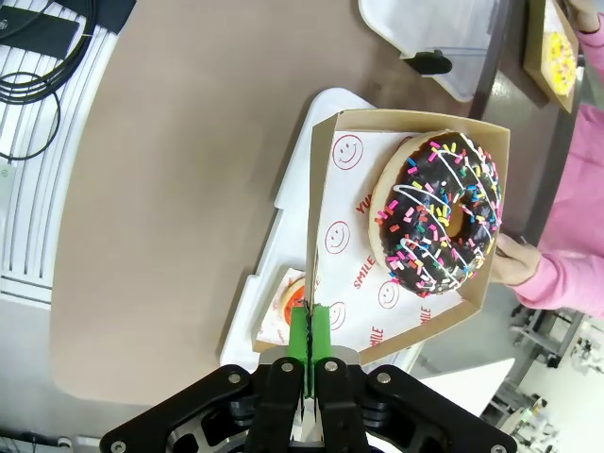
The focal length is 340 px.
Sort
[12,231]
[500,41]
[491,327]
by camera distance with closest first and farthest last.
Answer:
[500,41] < [12,231] < [491,327]

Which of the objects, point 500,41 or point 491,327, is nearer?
point 500,41

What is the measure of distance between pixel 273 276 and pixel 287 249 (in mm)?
44

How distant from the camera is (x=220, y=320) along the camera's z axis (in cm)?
48.1

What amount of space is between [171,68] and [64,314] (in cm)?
33.7

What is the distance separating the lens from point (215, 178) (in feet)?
1.347

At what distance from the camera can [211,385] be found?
0.308 feet

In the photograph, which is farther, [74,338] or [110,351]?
[110,351]

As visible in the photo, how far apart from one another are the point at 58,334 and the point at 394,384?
45.7 cm

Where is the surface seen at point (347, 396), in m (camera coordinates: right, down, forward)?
(0.013, 0.045, 0.087)

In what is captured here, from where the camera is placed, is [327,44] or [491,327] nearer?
[327,44]

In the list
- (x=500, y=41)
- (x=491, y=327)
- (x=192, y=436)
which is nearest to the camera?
(x=192, y=436)

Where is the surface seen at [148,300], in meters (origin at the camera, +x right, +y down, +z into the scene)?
(-0.204, 0.088, 0.417)

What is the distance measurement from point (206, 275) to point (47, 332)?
437 mm

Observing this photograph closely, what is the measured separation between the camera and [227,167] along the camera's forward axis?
0.414 metres

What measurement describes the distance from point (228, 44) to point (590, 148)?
706 mm

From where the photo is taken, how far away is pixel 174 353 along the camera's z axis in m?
0.462

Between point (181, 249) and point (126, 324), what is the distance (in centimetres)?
13.3

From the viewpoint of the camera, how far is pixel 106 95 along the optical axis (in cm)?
31.2

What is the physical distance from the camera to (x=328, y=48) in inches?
16.57

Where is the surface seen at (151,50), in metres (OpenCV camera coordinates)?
(-0.169, -0.205, 0.319)

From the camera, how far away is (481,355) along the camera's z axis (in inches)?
134.22

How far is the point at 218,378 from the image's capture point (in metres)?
0.097
